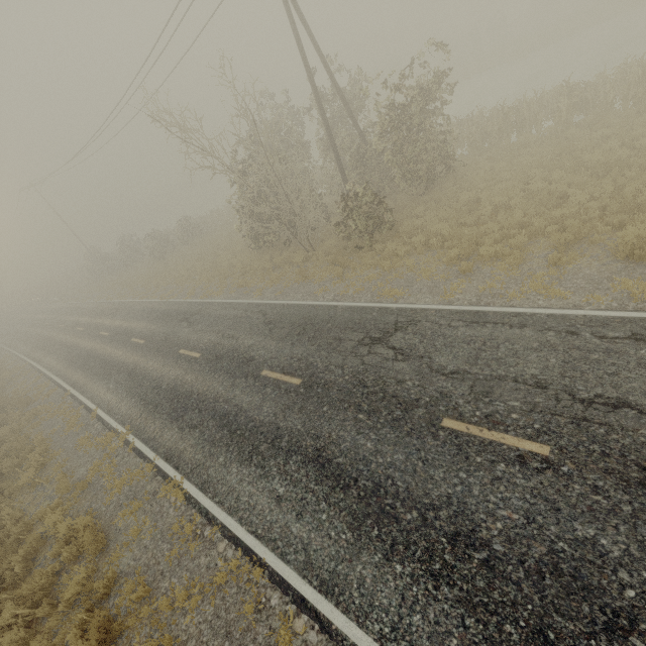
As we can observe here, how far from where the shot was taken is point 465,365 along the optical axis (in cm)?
724

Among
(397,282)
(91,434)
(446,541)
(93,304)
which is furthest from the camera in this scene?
(93,304)

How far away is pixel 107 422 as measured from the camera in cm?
1244

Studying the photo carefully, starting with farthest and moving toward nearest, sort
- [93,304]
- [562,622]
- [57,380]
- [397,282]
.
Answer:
[93,304], [57,380], [397,282], [562,622]

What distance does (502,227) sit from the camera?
1135 cm

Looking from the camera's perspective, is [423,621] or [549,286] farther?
[549,286]

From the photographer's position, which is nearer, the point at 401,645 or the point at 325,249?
the point at 401,645

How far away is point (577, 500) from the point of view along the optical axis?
464 centimetres

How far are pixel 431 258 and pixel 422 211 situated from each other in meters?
4.40

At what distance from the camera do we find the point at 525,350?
693 centimetres

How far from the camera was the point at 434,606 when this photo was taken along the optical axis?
4.48 meters

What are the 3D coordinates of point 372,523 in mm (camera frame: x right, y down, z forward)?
(867, 3477, 5605)

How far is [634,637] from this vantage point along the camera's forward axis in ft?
11.7

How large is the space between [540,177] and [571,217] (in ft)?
12.8

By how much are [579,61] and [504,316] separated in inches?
1197

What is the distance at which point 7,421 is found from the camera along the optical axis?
16797mm

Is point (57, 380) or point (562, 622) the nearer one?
point (562, 622)

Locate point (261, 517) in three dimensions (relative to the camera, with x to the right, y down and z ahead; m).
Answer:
(-1.25, 3.99, 6.63)

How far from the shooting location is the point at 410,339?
8680mm

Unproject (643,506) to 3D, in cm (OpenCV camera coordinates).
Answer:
(427, 244, 430)

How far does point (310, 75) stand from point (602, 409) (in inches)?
624
